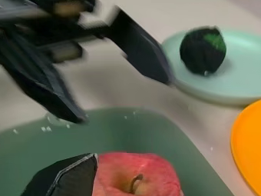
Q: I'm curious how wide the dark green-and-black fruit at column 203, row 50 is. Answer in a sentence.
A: The dark green-and-black fruit at column 203, row 50 has a width of 0.061 meters.
